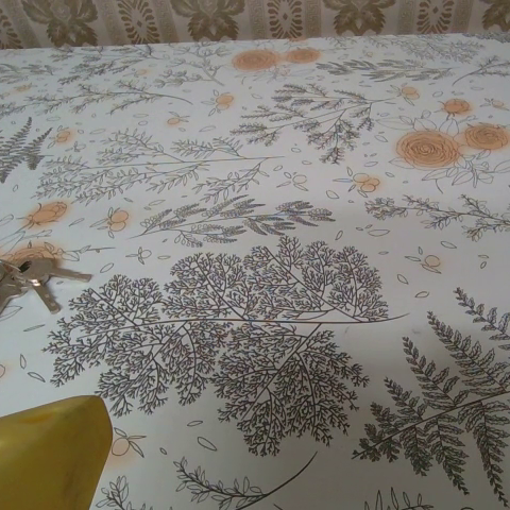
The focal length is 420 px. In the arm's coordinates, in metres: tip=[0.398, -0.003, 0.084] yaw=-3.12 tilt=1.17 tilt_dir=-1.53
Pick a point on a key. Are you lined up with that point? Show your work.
Key: at (12, 278)
Spot straight below the gripper: (324, 488)
Gap right in the image ≈ -0.159 m
Gap up in the image ≈ 0.099 m
Image right, in the arm's axes = (cos(yaw), sin(yaw)) = (cos(-3.12), sin(-3.12)) = (-1.000, -0.022)
Image up, in the arm's axes = (-sin(yaw), cos(yaw)) = (0.022, -1.000)
Move = gap right × image right + gap up × image up = -0.159 × (-1.000, -0.022) + 0.099 × (0.022, -1.000) = (0.161, -0.096) m
Goal = tip + move = (0.398, -0.003) + (0.161, -0.096) = (0.559, -0.099) m
Distance to move = √(0.161² + (-0.096)²) = 0.187 m
Lined up (within 0.02 m)? 0.187 ≥ 0.02, so no
